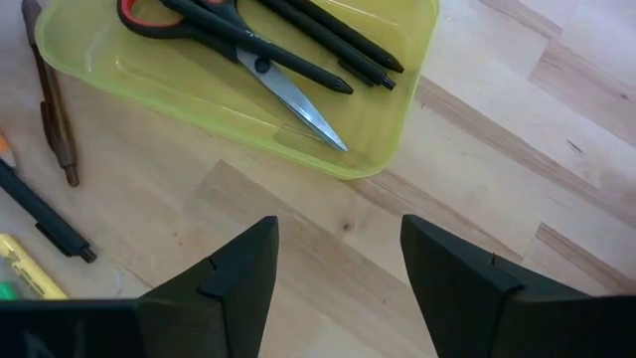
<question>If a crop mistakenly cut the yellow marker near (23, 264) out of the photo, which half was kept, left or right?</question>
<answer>right</answer>
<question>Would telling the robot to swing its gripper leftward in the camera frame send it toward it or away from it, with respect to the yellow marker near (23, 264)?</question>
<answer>toward it</answer>
